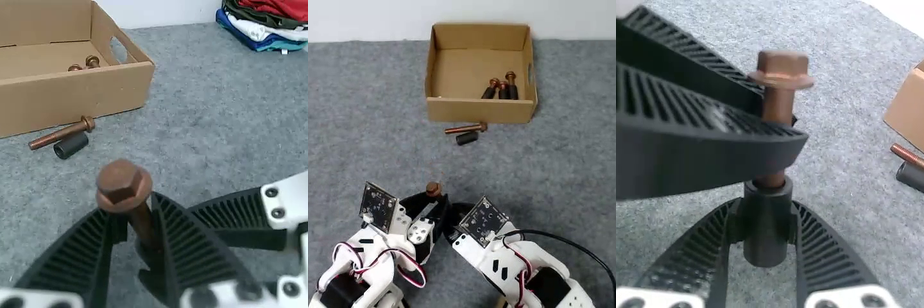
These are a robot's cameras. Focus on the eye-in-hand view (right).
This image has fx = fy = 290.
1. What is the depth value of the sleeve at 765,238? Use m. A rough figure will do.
0.12
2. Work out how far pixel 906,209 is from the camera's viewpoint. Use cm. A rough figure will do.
25
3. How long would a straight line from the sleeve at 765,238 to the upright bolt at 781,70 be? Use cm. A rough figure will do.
7
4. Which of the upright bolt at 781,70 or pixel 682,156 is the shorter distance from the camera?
pixel 682,156
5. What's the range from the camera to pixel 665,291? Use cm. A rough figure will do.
8
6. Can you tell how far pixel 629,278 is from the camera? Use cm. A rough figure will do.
19
